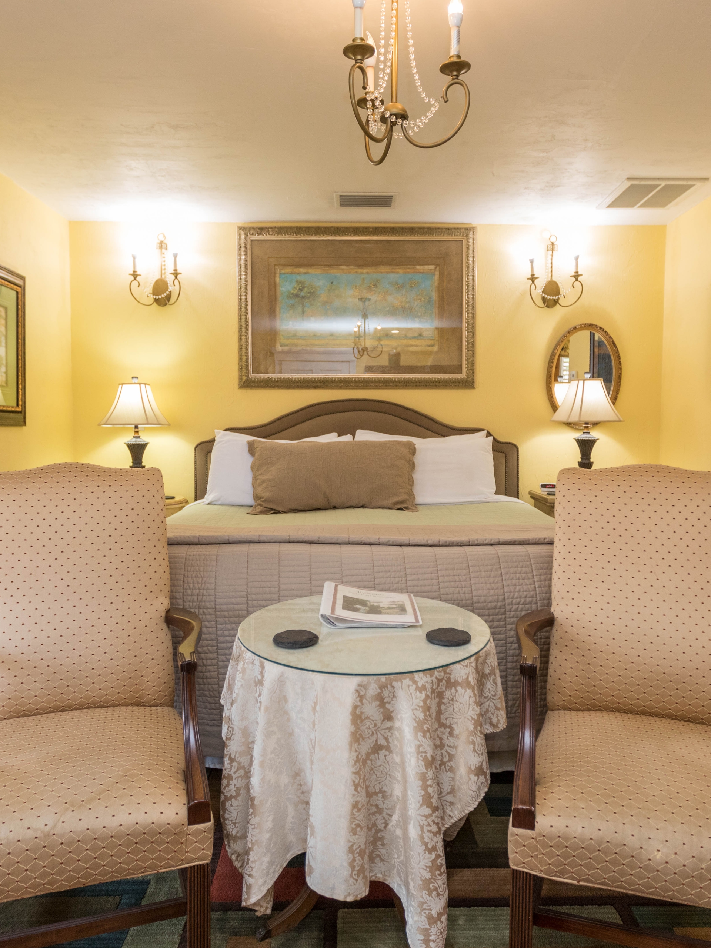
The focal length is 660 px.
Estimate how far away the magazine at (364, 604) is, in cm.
170.8
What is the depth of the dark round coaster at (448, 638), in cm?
152.0
